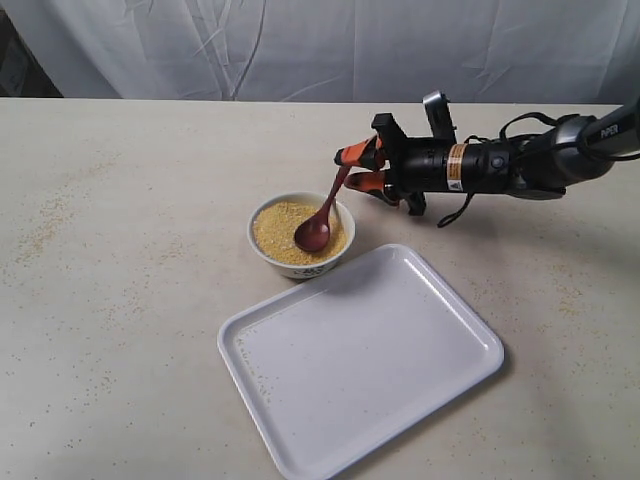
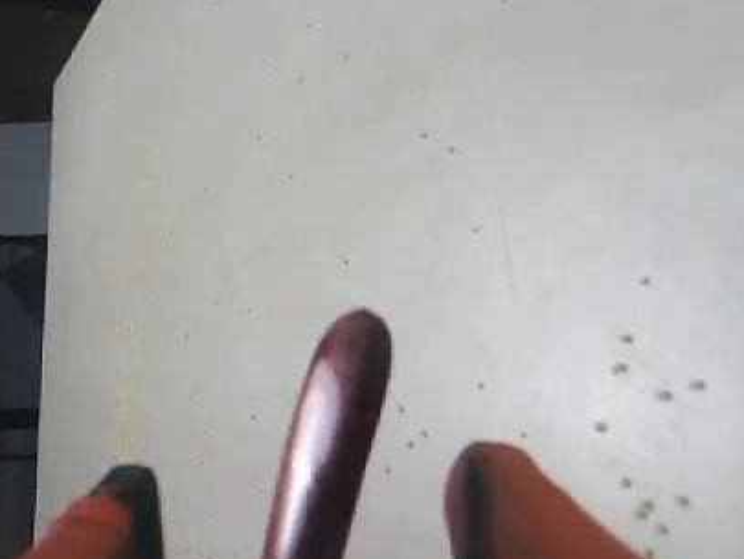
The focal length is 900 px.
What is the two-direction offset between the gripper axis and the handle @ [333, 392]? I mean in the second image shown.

Right 2 millimetres / up 20 millimetres.

